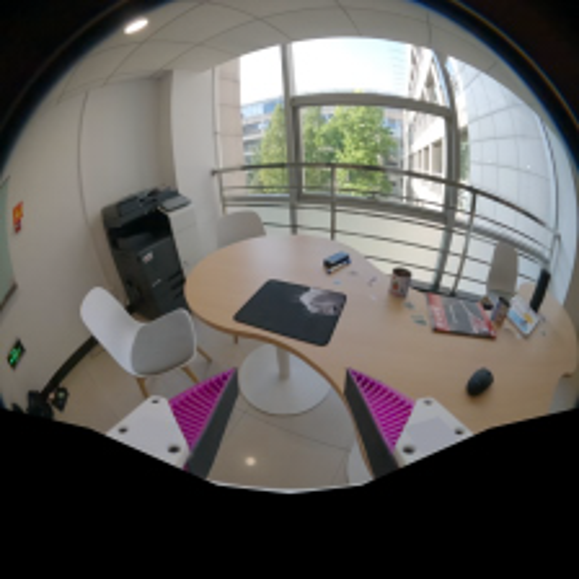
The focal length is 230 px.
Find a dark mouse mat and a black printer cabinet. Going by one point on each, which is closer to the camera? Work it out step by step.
Dark mouse mat: at (285, 314), depth ~ 68.0 cm
Black printer cabinet: at (143, 249), depth ~ 132.5 cm
Comparison: 68.0 < 132.5
Answer: dark mouse mat
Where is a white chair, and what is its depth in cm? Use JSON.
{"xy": [135, 337], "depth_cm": 101.5}
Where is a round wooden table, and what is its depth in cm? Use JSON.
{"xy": [389, 363], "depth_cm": 49.8}
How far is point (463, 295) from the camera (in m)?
1.733
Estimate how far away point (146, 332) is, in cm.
105.0
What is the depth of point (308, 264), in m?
0.951
